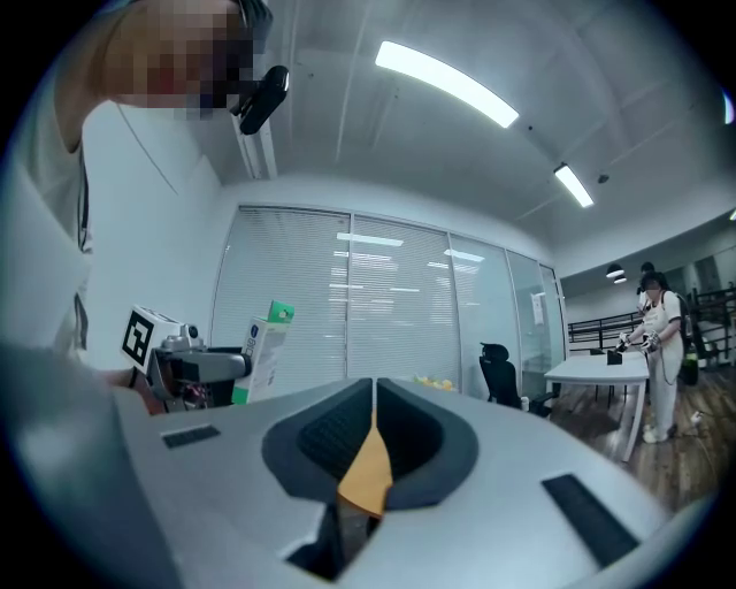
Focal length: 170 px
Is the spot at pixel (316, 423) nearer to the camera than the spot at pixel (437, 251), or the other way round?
the spot at pixel (316, 423)
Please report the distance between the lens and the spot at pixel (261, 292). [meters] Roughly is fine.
approx. 1.2 m
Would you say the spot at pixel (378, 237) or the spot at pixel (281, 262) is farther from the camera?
the spot at pixel (378, 237)
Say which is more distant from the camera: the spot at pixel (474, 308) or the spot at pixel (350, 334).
the spot at pixel (474, 308)
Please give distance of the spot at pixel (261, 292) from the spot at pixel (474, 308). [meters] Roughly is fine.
approx. 2.1 m
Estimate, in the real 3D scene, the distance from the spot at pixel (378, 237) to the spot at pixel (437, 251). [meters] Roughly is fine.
approx. 0.7 m
